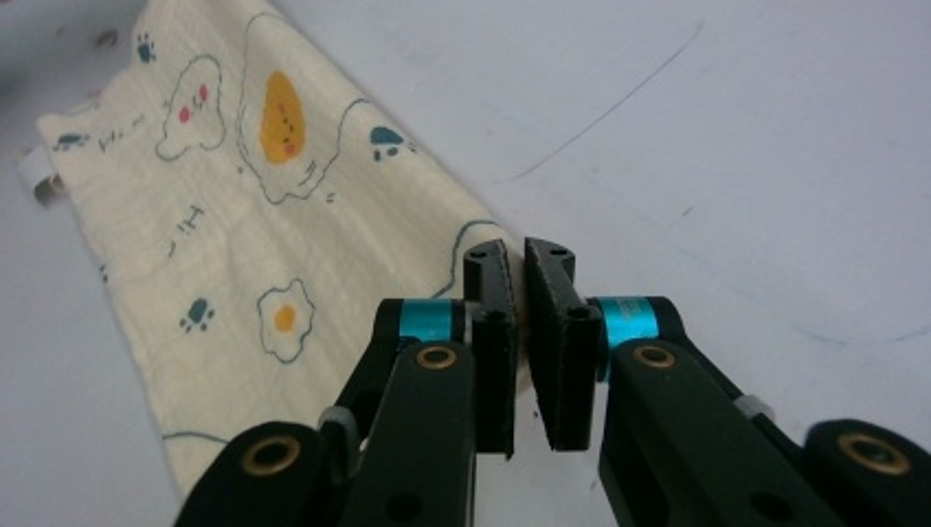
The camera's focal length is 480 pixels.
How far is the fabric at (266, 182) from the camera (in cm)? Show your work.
Real size ≈ 14.2 cm
Edge pixels: (116, 315), (363, 97)
Size in the image = √((363 - 116)² + (315 - 97)²) = 329 px
Depth = focal length · real size / size in the image = 480 · 14.2 / 329 = 20.7 cm
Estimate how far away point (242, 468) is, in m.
0.053
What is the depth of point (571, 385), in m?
0.080
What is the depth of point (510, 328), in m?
0.078
